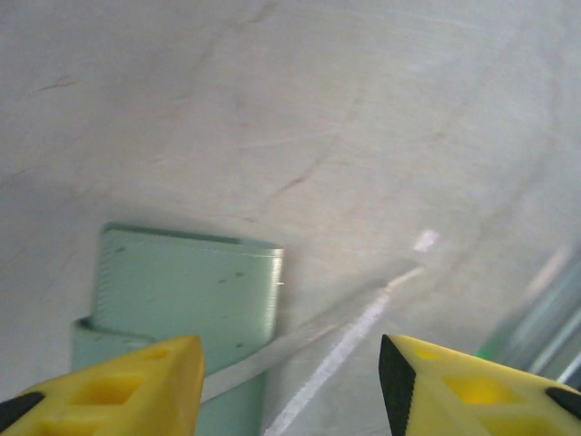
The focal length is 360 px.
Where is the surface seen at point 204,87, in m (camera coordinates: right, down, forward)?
(-0.036, -0.058, 0.156)

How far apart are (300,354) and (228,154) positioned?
0.096 metres

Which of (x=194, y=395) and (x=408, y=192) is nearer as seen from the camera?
(x=194, y=395)

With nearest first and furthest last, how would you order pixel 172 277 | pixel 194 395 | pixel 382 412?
pixel 194 395
pixel 172 277
pixel 382 412

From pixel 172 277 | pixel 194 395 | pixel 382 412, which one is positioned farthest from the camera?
pixel 382 412

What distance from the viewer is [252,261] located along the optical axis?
14.3 cm

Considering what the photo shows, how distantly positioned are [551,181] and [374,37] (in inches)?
4.03

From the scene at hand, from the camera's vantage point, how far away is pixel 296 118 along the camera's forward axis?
0.157 metres

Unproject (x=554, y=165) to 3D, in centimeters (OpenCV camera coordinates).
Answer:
(12.1, -2.4, 15.9)

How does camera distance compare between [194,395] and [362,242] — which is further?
[362,242]

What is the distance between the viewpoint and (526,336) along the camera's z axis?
16.4 centimetres

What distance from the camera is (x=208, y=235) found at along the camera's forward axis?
0.156 metres

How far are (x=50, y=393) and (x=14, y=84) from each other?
14.9 centimetres

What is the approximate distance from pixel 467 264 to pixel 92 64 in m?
0.190

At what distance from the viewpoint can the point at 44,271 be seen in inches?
6.33

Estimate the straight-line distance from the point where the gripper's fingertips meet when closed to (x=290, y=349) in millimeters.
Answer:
72

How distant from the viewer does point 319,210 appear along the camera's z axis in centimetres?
16.0

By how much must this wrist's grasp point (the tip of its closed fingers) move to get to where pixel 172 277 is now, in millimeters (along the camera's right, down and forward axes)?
(-47, -12, 50)

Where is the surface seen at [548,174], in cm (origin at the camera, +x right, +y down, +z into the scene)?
(11.8, -2.0, 15.9)

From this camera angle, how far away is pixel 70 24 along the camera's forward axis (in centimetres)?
15.3

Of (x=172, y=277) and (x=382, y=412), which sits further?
(x=382, y=412)

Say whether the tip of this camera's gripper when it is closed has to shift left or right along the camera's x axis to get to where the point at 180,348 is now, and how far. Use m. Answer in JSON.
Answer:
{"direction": "left", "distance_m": 0.026}

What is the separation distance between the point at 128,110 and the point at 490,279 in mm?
180

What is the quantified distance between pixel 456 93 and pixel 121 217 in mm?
159

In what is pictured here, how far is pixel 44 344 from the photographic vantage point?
16.3 centimetres

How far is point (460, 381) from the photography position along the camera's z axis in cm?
7.1

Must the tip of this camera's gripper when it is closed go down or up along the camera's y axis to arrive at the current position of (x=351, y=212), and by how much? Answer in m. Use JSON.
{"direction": "up", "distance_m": 0.038}
